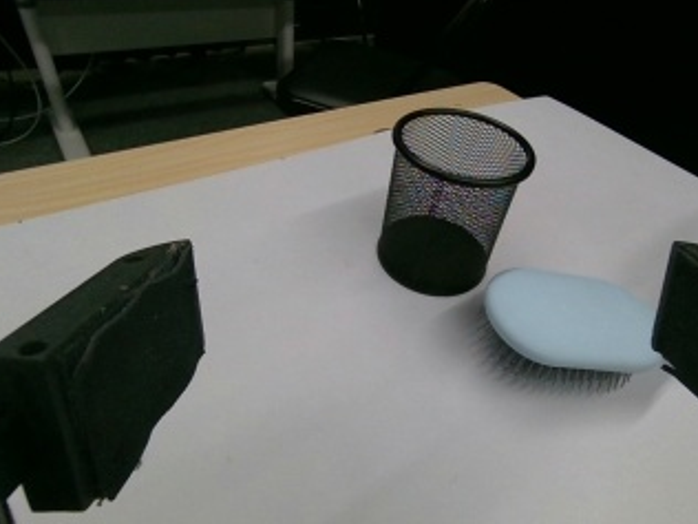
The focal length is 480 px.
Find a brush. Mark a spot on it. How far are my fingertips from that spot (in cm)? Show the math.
Where the fingertips would meet: at (440, 267), depth ~ 11.2 cm
Brush: at (568, 330), depth ~ 27.2 cm
Ahead = object depth - fingertip depth = 27.2 - 11.2 = 16.0 cm
Right of the fingertips ~ 8.7 cm
Down from the fingertips ~ 3.9 cm
Distance = sqrt(ahead**2 + right**2 + down**2) = sqrt(16.0**2 + 8.7**2 + 3.9**2) = 18.6 cm
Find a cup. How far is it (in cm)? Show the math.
Pixel: (464, 158)
Edges: (443, 294), (469, 110)
Apparent size = sqrt((469 - 443)**2 + (294 - 110)**2) = 186 px
Physical size ~ 12.8 cm
Depth = focal length * physical size / apparent size = 480 * 12.8 / 186 = 33.0 cm
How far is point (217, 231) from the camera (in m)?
0.349
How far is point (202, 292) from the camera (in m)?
0.305
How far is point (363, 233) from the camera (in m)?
0.374
